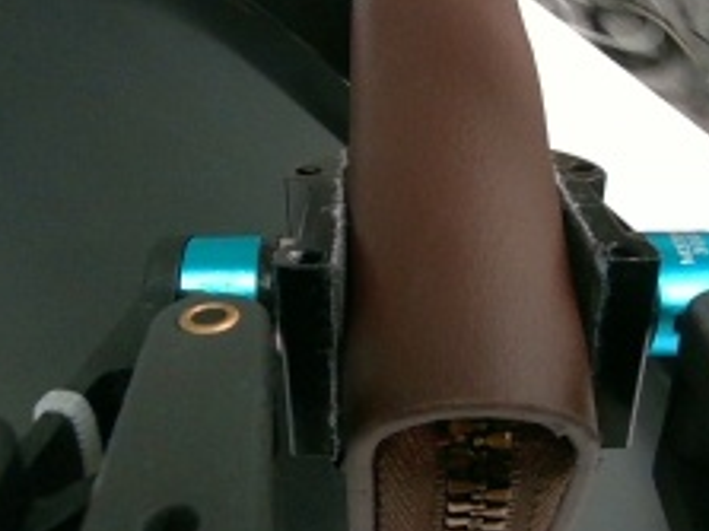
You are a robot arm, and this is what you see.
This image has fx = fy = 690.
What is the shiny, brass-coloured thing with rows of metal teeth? A zipper
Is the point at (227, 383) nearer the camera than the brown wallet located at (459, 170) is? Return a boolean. True
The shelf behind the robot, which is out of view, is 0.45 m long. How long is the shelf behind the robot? 0.45 m
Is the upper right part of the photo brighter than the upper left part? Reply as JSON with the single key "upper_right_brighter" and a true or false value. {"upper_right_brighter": true}
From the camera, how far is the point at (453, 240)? 3.6 inches.
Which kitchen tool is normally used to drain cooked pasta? A colander
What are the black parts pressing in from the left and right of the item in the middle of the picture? Gripper jaws
